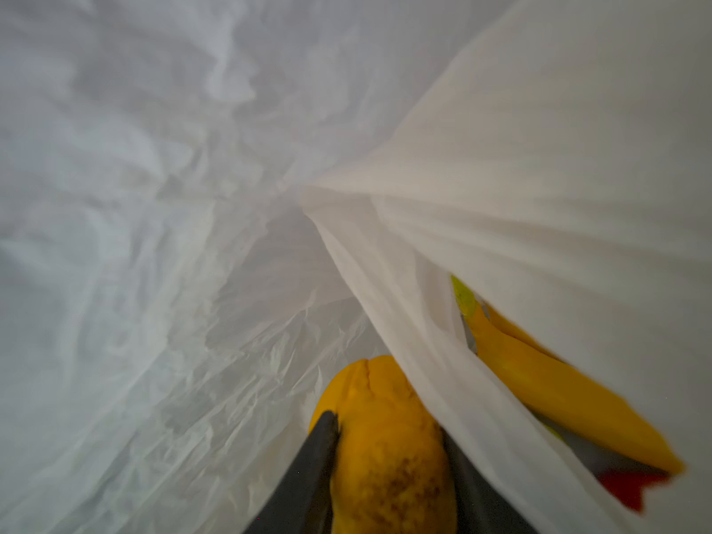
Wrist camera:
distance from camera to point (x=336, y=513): 7.8 cm.
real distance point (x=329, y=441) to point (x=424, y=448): 2.6 cm.
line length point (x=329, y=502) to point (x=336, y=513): 0.6 cm.
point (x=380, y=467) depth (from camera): 7.6 cm.
